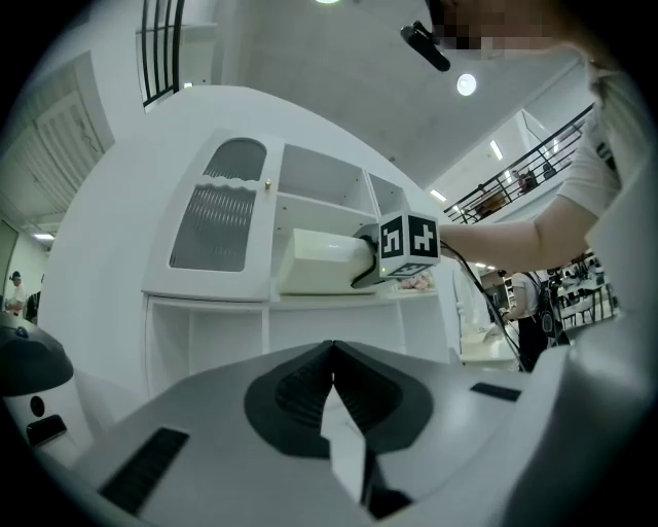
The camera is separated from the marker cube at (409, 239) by 17.8 centimeters.
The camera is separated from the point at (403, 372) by 6.3 centimeters.
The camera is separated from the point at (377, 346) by 67.0 centimeters.
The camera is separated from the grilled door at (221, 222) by 33.7 centimeters.
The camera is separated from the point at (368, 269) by 30.2 centimeters.
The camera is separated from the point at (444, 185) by 450.4 centimeters.
